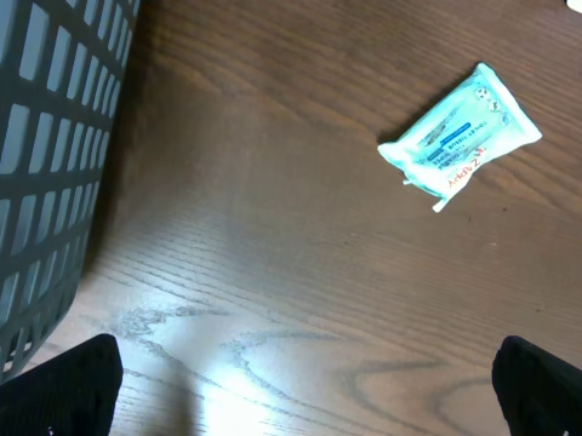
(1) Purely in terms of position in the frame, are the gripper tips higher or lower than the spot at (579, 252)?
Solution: Lower
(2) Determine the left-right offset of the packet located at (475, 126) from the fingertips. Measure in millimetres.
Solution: Right by 149 millimetres
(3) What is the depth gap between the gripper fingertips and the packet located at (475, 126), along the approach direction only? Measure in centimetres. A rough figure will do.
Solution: 27 centimetres
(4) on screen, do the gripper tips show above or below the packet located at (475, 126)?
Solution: Below
